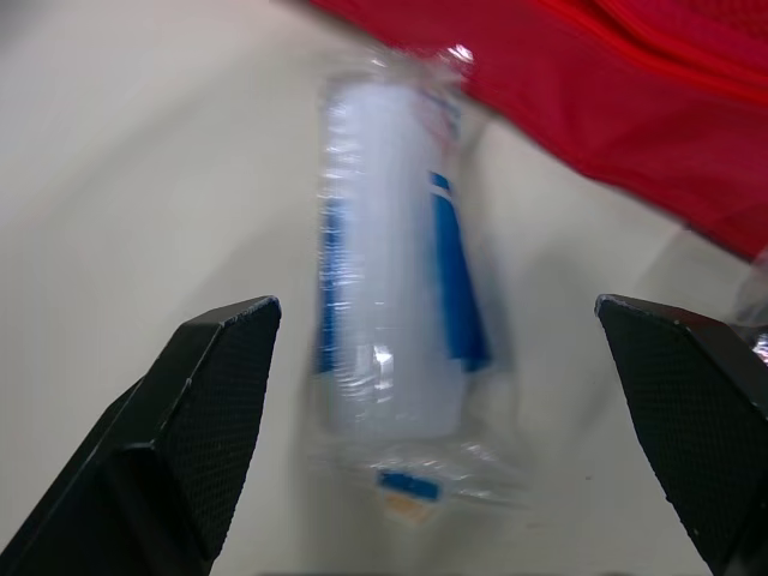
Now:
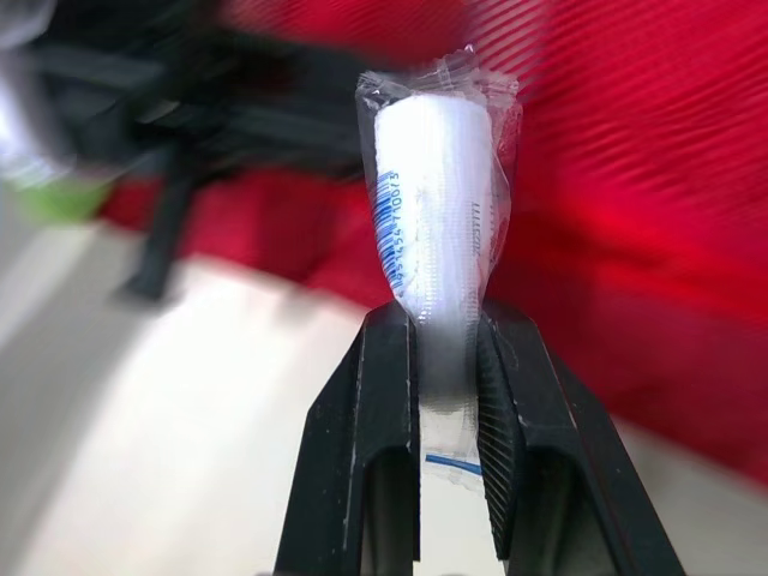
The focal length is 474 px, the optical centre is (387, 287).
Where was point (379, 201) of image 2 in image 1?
moved
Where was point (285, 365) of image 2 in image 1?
[199, 68]
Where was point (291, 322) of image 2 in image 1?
[216, 34]
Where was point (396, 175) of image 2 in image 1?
moved
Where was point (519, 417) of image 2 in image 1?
on the gripper
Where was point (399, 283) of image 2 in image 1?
moved
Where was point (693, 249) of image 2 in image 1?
[586, 36]
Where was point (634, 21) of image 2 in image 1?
out of view
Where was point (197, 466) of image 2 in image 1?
[76, 138]
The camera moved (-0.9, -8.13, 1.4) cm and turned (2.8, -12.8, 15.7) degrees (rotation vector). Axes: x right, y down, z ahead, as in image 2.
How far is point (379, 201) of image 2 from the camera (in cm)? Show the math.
In image 1: it moved, so can't triangulate
Depth ~ 9.3 cm
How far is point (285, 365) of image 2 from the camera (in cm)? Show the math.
In image 1: (199, 68)
Lens distortion: small
With the camera's turn undone = (199, 68) rotated by (-2.8, 12.8, -15.7) degrees = (271, 149)
Parallax in y = 149 - 365 = -216 px
Pixels from centre = 149 - 287 = -138 px
Depth = (focal length * move down - pixels from centre * move ahead) / parallax = (474 * (-8.13) - (-138) * 1.4) / (-216) = (-3853.62 - (-193.2)) / (-216) = -3660.42 / (-216) = 16.9 cm
